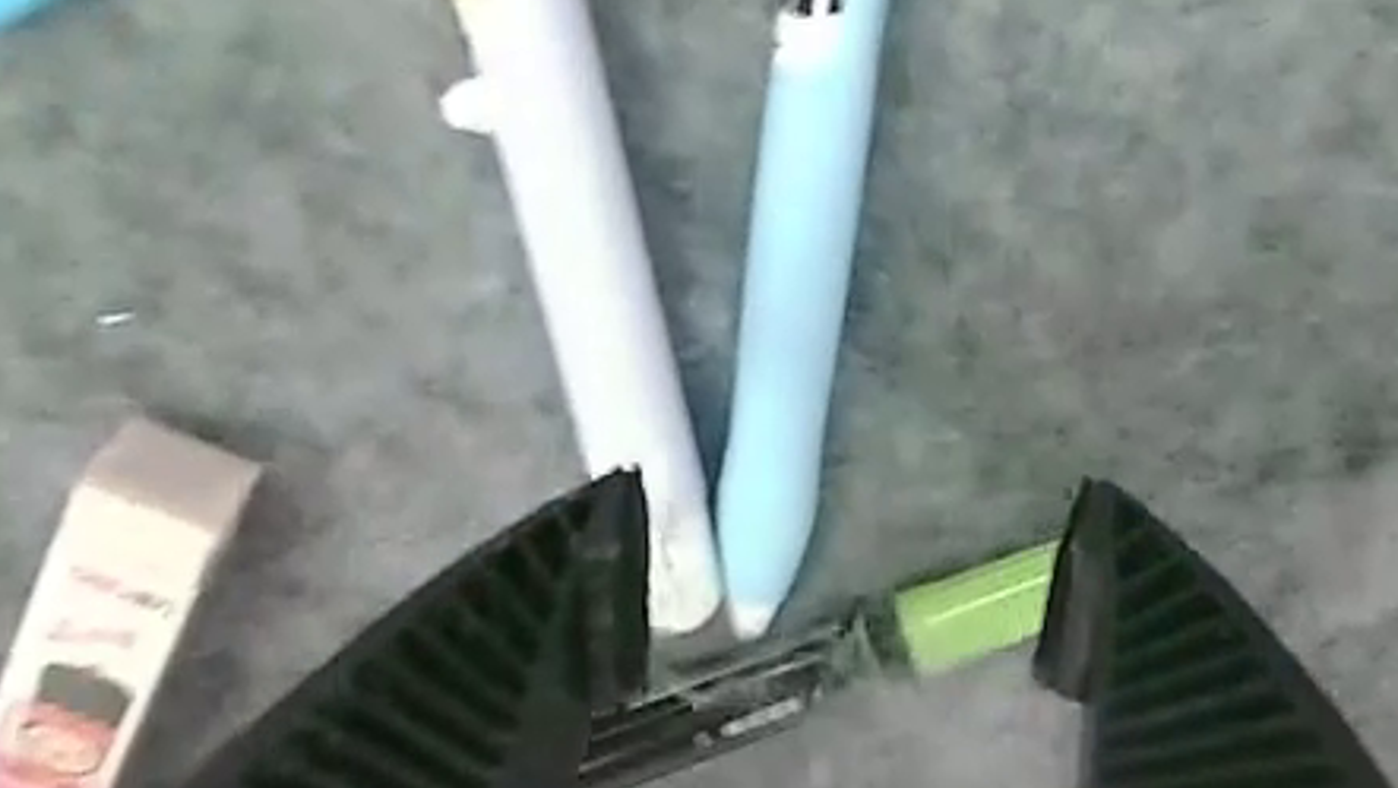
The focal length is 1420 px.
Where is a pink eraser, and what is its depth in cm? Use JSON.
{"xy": [74, 653], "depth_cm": 15.6}
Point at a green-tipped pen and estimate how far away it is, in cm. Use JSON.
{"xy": [969, 612], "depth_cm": 16.9}
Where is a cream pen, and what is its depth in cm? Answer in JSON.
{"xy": [520, 77], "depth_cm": 14.5}
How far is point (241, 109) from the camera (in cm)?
15.1
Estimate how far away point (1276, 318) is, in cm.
16.4
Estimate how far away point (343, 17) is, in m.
0.148
